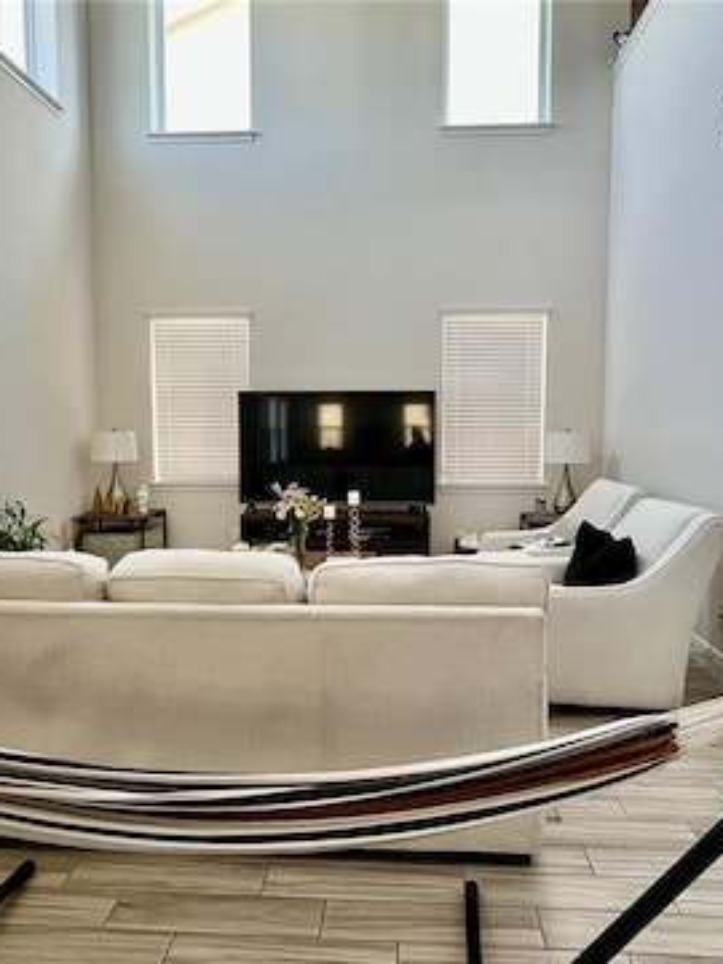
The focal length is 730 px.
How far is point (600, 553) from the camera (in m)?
3.244
